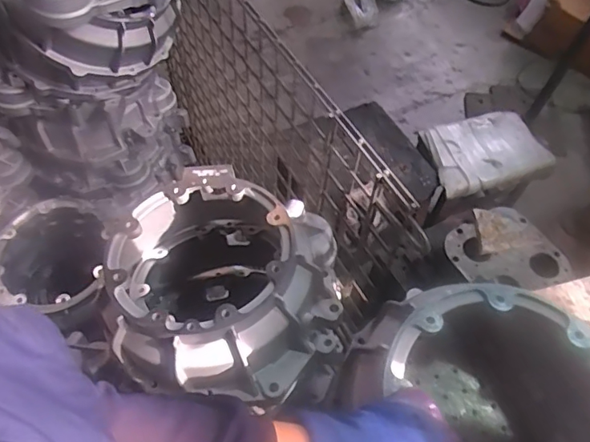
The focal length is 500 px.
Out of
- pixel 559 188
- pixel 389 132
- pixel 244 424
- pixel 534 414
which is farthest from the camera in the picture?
pixel 559 188

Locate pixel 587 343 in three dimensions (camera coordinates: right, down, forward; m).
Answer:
(0.303, 0.127, 0.528)

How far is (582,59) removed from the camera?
2147mm

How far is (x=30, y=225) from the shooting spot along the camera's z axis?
1.13 metres

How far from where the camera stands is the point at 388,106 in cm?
193.7

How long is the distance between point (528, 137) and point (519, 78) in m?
0.73

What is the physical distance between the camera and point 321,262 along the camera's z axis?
2.416 ft

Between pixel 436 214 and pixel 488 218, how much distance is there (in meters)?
0.34

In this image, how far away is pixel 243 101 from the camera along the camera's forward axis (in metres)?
0.93

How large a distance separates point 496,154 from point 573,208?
19.12 inches

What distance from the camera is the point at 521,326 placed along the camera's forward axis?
0.64 m

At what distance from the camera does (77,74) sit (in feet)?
2.96

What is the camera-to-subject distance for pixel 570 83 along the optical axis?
203.2 cm

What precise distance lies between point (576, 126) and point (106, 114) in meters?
1.76

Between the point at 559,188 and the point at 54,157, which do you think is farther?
the point at 559,188

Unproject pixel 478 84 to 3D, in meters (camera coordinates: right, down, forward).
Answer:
(0.735, -0.549, 2.041)

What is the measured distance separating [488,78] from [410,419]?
6.286 ft

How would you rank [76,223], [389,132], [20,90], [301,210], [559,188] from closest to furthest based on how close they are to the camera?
1. [301,210]
2. [20,90]
3. [76,223]
4. [389,132]
5. [559,188]

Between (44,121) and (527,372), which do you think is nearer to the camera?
(527,372)

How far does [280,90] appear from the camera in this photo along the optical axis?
77.4 cm

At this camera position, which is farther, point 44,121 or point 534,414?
point 44,121

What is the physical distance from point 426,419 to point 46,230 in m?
0.99

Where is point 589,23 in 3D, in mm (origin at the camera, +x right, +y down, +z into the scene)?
(935, -628, 1621)
